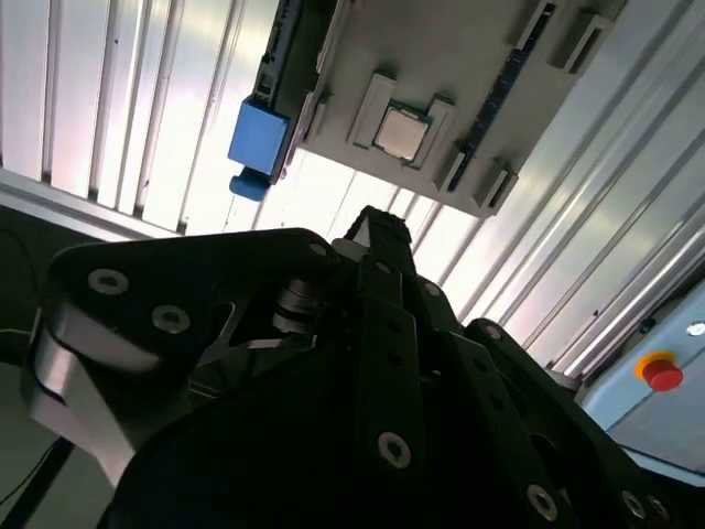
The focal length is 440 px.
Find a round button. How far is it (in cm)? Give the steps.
Location: (662, 375)
Opposite edges: (662, 359), (662, 390)
Apparent span = 390 − 359 = 31 px
Physical span ≈ 2.8 cm
Distance = focal length × physical span ÷ apparent span = 440 × 2.8 ÷ 31 = 39.7 cm
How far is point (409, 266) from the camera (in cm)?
13.7
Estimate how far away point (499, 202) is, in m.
0.339
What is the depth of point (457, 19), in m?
0.295
